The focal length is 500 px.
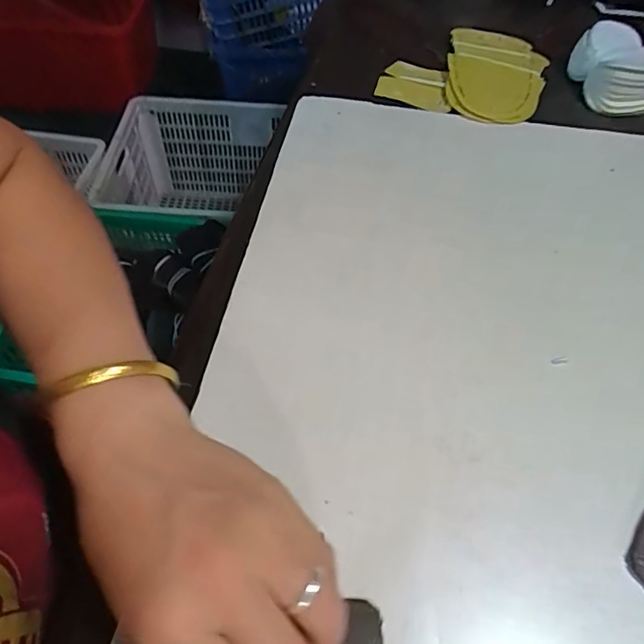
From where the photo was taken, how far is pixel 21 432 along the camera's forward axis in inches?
13.85

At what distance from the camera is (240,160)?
1.46 meters

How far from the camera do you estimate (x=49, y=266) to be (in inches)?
9.95

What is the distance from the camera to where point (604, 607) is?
0.25 metres

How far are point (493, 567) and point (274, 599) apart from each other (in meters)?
0.13

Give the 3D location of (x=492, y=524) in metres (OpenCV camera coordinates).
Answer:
(0.092, 0.108, 0.267)

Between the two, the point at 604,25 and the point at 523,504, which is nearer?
the point at 523,504

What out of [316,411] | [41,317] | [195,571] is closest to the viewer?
[195,571]

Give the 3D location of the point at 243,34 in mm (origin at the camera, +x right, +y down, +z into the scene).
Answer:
(-244, -894, 1547)

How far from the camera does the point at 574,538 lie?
266 millimetres

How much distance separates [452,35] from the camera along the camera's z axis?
59.4 cm

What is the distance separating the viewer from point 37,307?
0.24 meters

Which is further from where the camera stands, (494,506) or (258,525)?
(494,506)

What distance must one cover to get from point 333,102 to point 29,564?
455mm

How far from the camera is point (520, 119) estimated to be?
50.7 centimetres

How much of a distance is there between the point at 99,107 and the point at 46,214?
1614 mm

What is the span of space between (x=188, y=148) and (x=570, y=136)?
1.18 m

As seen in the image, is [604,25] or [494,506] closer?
[494,506]

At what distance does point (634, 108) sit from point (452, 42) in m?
0.22

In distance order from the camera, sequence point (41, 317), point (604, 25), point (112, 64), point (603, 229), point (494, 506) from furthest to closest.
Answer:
point (112, 64), point (604, 25), point (603, 229), point (494, 506), point (41, 317)

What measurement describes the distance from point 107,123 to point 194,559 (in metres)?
1.78

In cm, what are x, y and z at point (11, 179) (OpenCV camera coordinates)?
(-16.7, -7.7, 26.8)

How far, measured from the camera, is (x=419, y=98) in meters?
0.53
